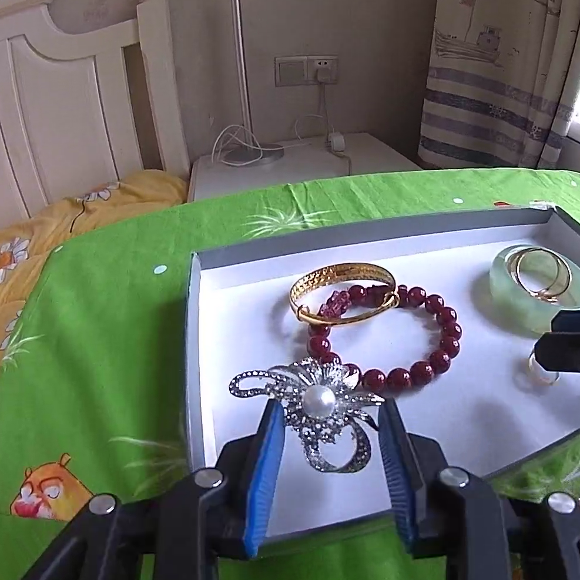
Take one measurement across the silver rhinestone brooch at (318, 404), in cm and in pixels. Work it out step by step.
Actual size ≈ 4.7 cm
Endpoints: (276, 366), (370, 452)
Size in the image = √((370 - 276)² + (452 - 366)²) = 127 px
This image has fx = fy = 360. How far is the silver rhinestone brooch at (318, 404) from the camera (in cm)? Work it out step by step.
Depth = focal length · actual size / size in the image = 360 · 4.7 / 127 = 13.3 cm
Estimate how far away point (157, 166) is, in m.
0.831
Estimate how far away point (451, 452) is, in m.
0.146
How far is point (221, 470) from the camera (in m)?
0.079
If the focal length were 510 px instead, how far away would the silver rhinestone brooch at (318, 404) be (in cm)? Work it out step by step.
Depth = focal length · actual size / size in the image = 510 · 4.7 / 127 = 18.9 cm
